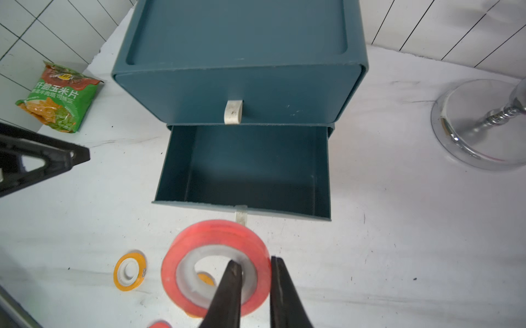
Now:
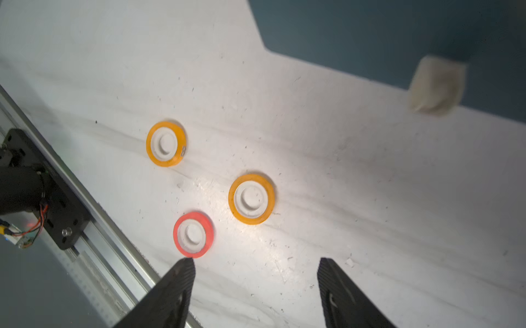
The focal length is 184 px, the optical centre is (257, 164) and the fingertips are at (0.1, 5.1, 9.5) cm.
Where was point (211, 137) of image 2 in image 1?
[164, 255]
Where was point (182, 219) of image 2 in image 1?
out of view
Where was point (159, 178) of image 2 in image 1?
[125, 302]
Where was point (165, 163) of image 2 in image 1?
[130, 286]
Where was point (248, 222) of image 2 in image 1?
[198, 315]
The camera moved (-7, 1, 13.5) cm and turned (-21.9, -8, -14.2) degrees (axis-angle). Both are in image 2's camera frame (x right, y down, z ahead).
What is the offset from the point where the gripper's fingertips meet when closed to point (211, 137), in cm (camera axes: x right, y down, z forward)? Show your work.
Match in image 1: (164, 255)
Lens distortion: small, but non-square pixels can throw off triangulation
Estimated depth: about 22.6 cm
Right of the camera: about -5.6 cm
Down from the camera: about -3.0 cm
From the fingertips = (right, down, depth) - fingertips = (-5.6, -3.0, 22.6) - (0.1, 5.1, 9.5) = (-5.7, -8.1, 13.1) cm
If I closed now, would that point be between the fingertips? no
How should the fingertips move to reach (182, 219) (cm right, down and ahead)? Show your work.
Match in image 1: out of view, so can't triangulate
Estimated depth: about 23.0 cm
Right of the camera: about -9.3 cm
Down from the camera: about 6.4 cm
From the fingertips = (right, down, depth) - fingertips = (-9.3, 6.4, 23.0) - (0.1, 5.1, 9.5) = (-9.4, 1.3, 13.5) cm
If I closed now, would that point be between the fingertips? no
